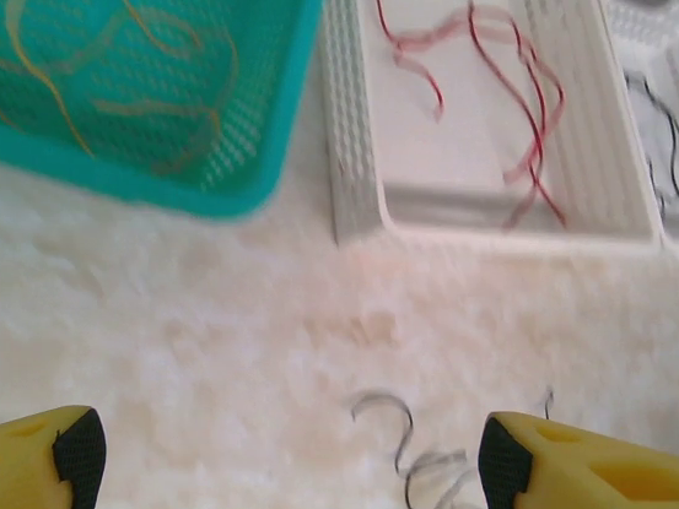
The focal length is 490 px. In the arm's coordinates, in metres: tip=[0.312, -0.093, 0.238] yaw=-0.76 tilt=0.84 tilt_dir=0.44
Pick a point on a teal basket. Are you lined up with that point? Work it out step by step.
Teal basket: pixel (171, 59)
Going straight down, the gripper lands at: (153, 417)
Error right in the picture ~ -0.010 m (as if seen from straight overhead; perspective puts the point's pixel right of the landing spot)
Error up in the picture ~ 0.253 m
Picture right, in the arm's axes = (cos(yaw), sin(yaw)) = (cos(-0.76), sin(-0.76)) = (0.725, -0.689)
Picture up, in the arm's axes = (-sin(yaw), cos(yaw)) = (0.689, 0.725)
Move = error right * picture right + error up * picture up = -0.010 * (0.725, -0.689) + 0.253 * (0.689, 0.725) = (0.167, 0.190) m
New position = tip + move = (0.312, -0.093) + (0.167, 0.190) = (0.479, 0.097) m
Distance to move = sqrt(0.167**2 + 0.190**2) = 0.253 m
Lined up (within 0.02 m)? 0.253 >= 0.02, so no
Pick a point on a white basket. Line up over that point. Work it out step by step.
White basket: pixel (398, 185)
Going straight down, the gripper lands at: (153, 417)
Error right in the picture ~ 0.181 m
Error up in the picture ~ 0.182 m
Picture right, in the arm's axes = (cos(yaw), sin(yaw)) = (cos(-0.76), sin(-0.76)) = (0.725, -0.689)
Picture up, in the arm's axes = (-sin(yaw), cos(yaw)) = (0.689, 0.725)
Move = error right * picture right + error up * picture up = 0.181 * (0.725, -0.689) + 0.182 * (0.689, 0.725) = (0.257, 0.007) m
New position = tip + move = (0.312, -0.093) + (0.257, 0.007) = (0.569, -0.086) m
Distance to move = sqrt(0.257**2 + 0.007**2) = 0.257 m
Lined up already (within 0.02 m)? 0.257 >= 0.02, so no
